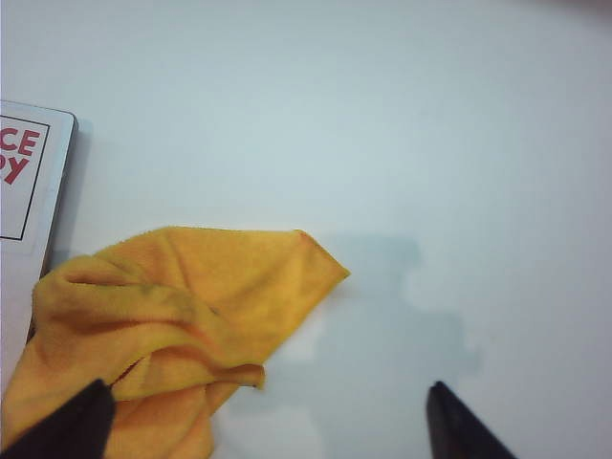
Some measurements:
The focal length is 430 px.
[request] Sideways, where's the orange-yellow rag compared to the fingertips?
[1] right 75 millimeters [2] left 75 millimeters
[reply] 2
[request] Please tell me the depth of the orange-yellow rag as seen from the camera.
[1] 259 millimeters [2] 143 millimeters [3] 470 millimeters [4] 79 millimeters
[reply] 1
